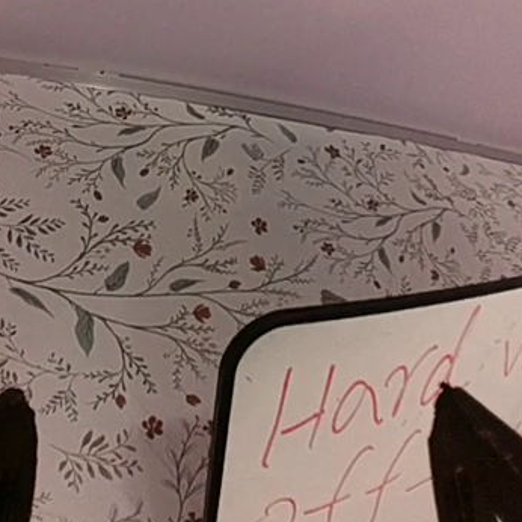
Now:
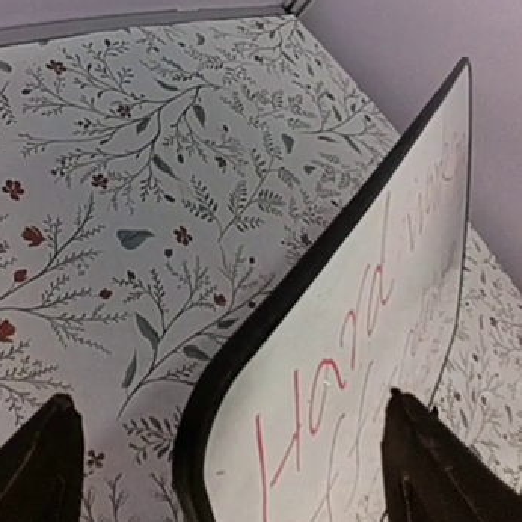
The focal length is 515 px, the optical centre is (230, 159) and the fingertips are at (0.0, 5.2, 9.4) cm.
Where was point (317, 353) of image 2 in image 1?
[358, 370]
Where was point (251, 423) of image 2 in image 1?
[282, 368]
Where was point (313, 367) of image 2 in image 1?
[350, 377]
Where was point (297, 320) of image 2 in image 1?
[349, 330]
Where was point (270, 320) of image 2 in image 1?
[328, 312]
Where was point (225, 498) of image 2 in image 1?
[244, 401]
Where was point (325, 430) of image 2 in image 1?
[346, 441]
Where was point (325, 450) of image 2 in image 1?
[341, 459]
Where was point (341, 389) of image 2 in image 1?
[375, 423]
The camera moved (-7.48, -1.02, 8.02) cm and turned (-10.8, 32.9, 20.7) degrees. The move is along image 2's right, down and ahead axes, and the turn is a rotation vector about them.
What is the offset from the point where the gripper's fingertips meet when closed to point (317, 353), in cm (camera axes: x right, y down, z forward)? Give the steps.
Same point in image 1: (358, 370)
Lens distortion: too large to triangulate
Estimated depth ~ 14.7 cm
Right of the camera ~ 2.6 cm
Down from the camera ~ 5.9 cm
Offset = (right, down, depth) - fingertips = (2.6, 5.9, 14.7) - (0.0, 5.2, 9.4) = (2.6, 0.7, 5.3) cm
Between the fingers? no
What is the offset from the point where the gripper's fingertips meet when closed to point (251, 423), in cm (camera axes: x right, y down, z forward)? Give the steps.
Same point in image 1: (282, 368)
Lens distortion: large, but it mostly cancels out here
Corrected for the turn = (282, 368) rotated by (10.8, -32.9, -20.7) degrees = (38, 295)
Disparity in x = 38 - 251 = -213 px
Pixels from centre = 38 - 230 = -192 px
Depth = (focal length * move right - pixels from centre * move ahead) / disparity = (515 * (-7.48) - (-192) * 8.02) / (-213) = (-3852.2 - (-1539.84)) / (-213) = -2312.36 / (-213) = 10.9 cm
Right of the camera ~ 0.5 cm
Down from the camera ~ 6.2 cm
Offset = (right, down, depth) - fingertips = (0.5, 6.2, 10.9) - (0.0, 5.2, 9.4) = (0.5, 1.0, 1.5) cm
Between the fingers? maybe
